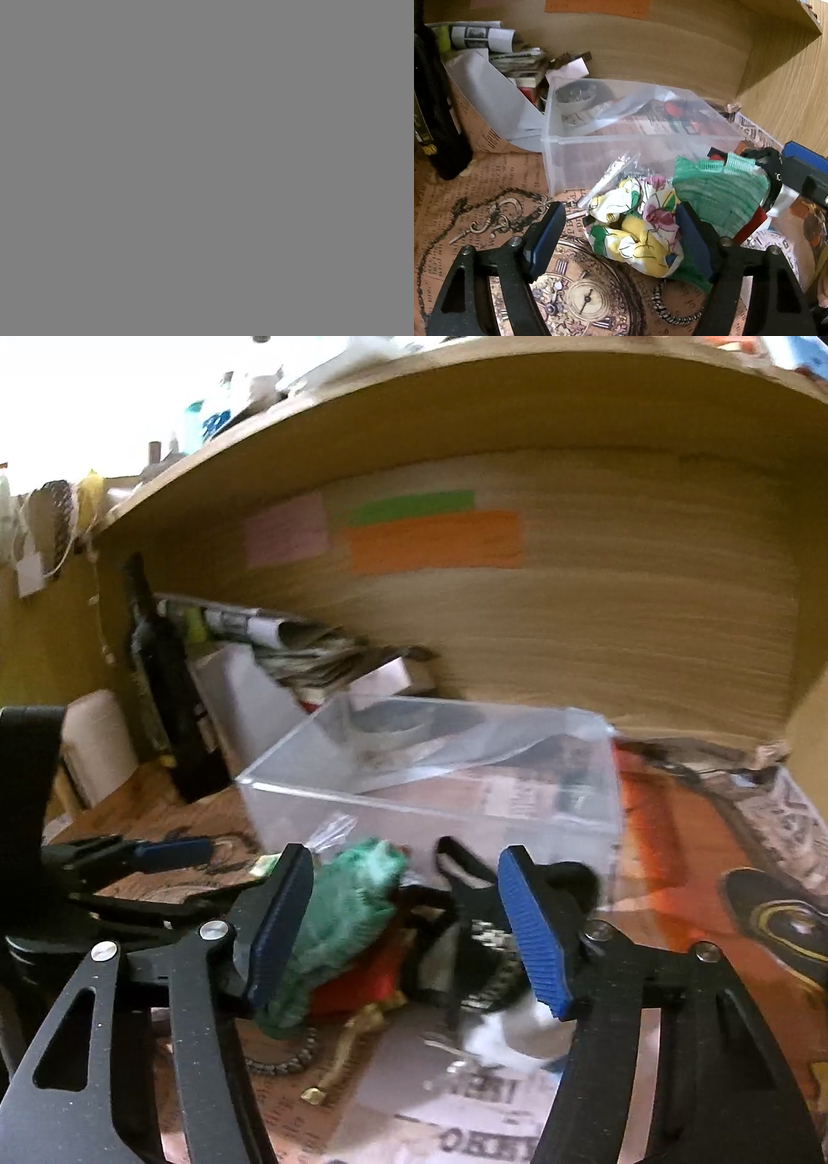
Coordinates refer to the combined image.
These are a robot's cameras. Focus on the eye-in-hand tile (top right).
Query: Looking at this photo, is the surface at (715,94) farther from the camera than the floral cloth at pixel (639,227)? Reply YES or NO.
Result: YES
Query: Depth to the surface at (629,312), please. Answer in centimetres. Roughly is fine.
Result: Roughly 11 centimetres
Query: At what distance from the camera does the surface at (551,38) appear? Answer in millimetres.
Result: Roughly 278 millimetres
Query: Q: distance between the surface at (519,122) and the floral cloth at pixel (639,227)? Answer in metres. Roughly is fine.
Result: Roughly 0.23 metres
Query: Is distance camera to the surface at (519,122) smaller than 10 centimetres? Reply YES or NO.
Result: NO
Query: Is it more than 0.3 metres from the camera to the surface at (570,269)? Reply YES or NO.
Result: NO
